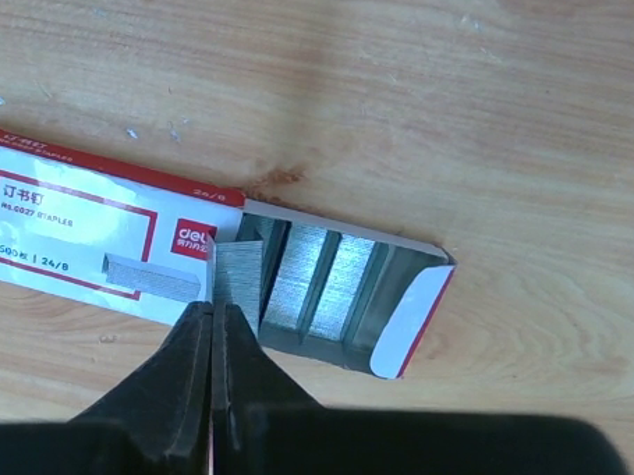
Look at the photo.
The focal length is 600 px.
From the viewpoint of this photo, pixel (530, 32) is 0.143 meters away.
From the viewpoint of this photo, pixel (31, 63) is 0.138 meters away.
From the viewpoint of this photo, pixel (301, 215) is 0.155 meters away.
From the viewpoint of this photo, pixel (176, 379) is 0.092 meters away.
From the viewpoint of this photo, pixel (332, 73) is 0.144 meters away.
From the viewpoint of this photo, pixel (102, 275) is 0.150 meters away.
